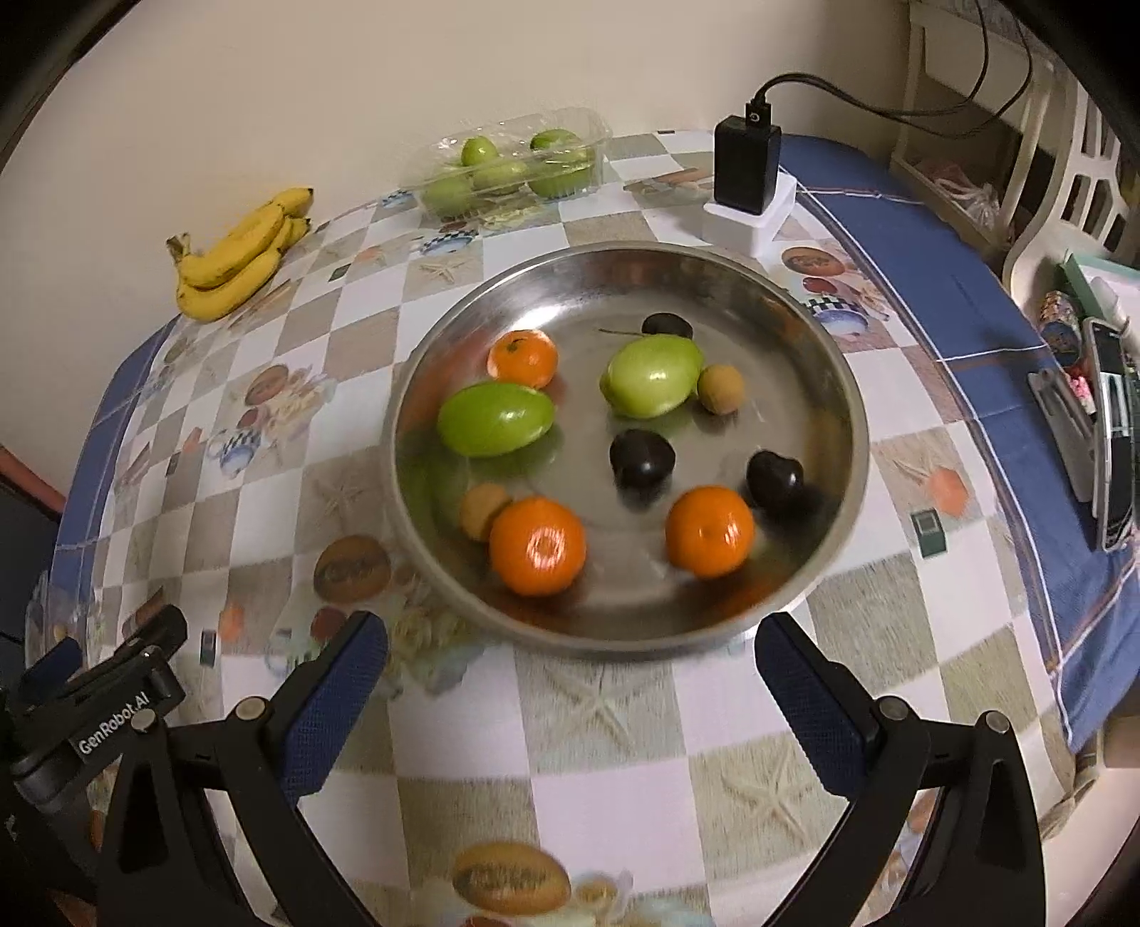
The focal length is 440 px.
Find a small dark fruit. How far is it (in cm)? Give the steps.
Pixel: (643, 458)
Edge pixels: (609, 458), (675, 458)
Apparent size = 675 - 609 = 66 px
Physical size ~ 2.9 cm
Depth = focal length * physical size / apparent size = 440 * 2.9 / 66 = 19.3 cm
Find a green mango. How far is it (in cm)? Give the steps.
Pixel: (489, 420)
Edge pixels: (437, 419), (553, 419)
Apparent size = 553 - 437 = 116 px
Physical size ~ 5.8 cm
Depth = focal length * physical size / apparent size = 440 * 5.8 / 116 = 22.0 cm
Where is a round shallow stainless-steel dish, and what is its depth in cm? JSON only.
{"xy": [631, 606], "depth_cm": 18.4}
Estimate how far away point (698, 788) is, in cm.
14.5
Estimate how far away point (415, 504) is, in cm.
19.4
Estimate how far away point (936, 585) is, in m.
0.157
